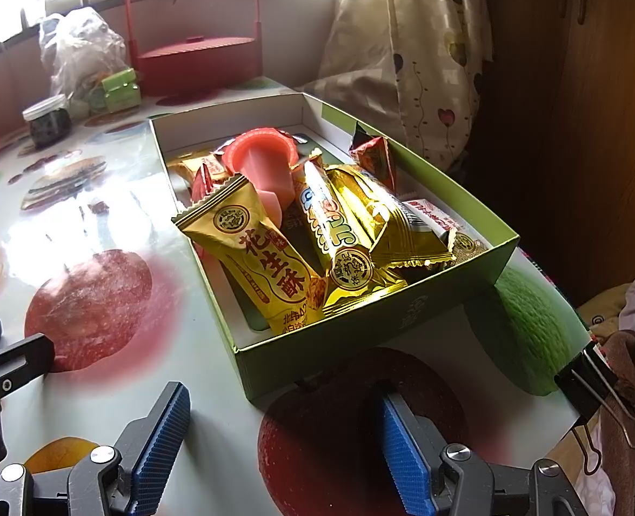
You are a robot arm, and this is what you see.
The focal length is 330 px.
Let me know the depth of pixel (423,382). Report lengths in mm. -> 126 mm
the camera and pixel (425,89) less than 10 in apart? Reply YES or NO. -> NO
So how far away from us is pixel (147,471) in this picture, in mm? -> 62 mm
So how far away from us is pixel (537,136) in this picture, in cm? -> 66.9 cm
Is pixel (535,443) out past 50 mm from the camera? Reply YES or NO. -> YES
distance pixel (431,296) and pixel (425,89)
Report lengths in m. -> 0.616 m
